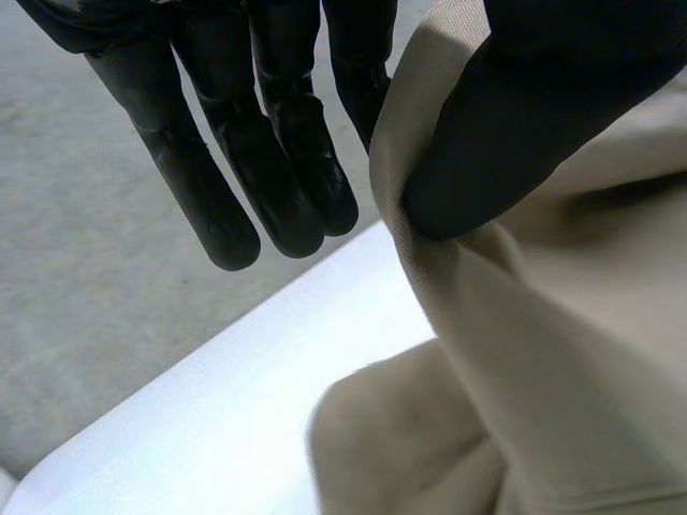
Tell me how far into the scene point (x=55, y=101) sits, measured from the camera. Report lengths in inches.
21.7 inches
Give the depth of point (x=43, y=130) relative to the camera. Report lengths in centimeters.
55.1 centimeters
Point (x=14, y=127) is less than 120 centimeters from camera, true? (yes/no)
yes
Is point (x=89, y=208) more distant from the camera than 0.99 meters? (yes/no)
no
